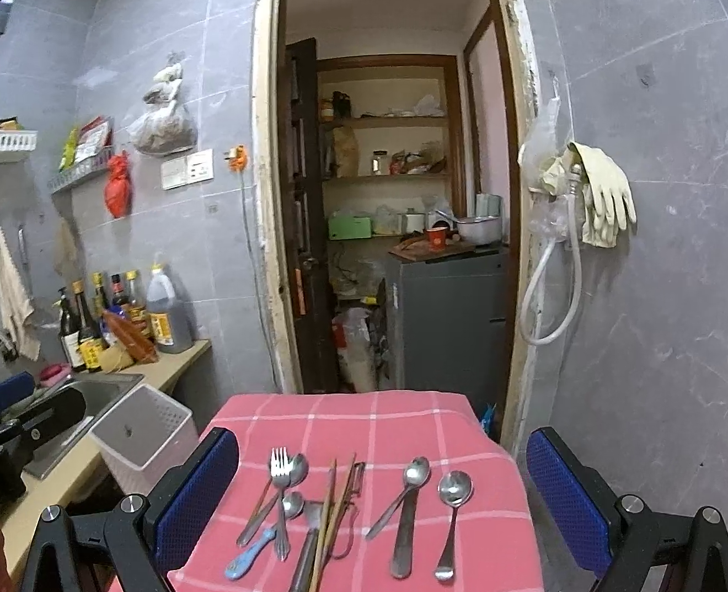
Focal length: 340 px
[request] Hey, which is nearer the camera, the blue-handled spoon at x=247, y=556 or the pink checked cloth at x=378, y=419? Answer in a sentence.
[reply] When the blue-handled spoon at x=247, y=556 and the pink checked cloth at x=378, y=419 are compared by distance to the camera, the closer is the blue-handled spoon.
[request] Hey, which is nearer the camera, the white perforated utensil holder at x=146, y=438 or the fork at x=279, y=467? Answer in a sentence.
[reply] When the white perforated utensil holder at x=146, y=438 and the fork at x=279, y=467 are compared by distance to the camera, the closer is the white perforated utensil holder.
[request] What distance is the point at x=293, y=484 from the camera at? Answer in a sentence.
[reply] The estimated depth of the point at x=293, y=484 from the camera is 40.5 cm.
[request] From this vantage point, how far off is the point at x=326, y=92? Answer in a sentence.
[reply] In camera coordinates, the point at x=326, y=92 has a depth of 193.9 cm.
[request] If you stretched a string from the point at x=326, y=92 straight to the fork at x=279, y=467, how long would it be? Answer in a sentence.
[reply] The 3D distance between the point at x=326, y=92 and the fork at x=279, y=467 comes to 218.8 cm.
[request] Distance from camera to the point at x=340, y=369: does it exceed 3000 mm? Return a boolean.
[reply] False
